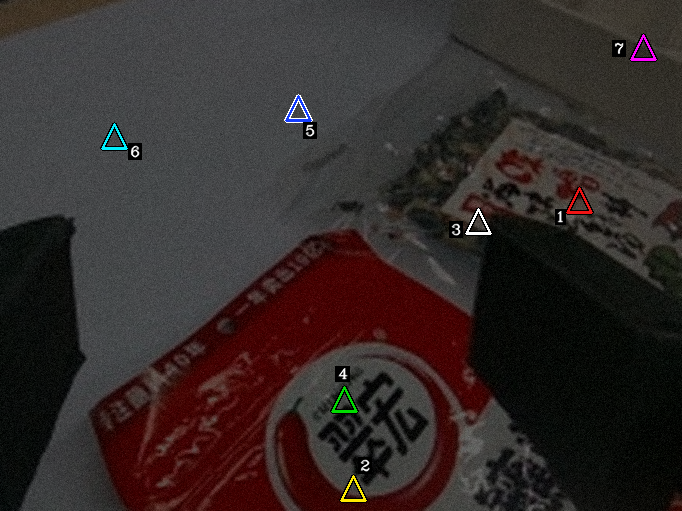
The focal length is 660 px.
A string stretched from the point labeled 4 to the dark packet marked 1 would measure 165mm.
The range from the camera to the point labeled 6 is 332mm.
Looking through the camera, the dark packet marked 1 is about 338mm away.
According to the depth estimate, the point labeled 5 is 379mm from the camera.
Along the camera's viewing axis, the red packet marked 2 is 219mm out.
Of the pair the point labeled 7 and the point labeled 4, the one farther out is the point labeled 7.
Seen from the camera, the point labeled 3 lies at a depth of 314mm.
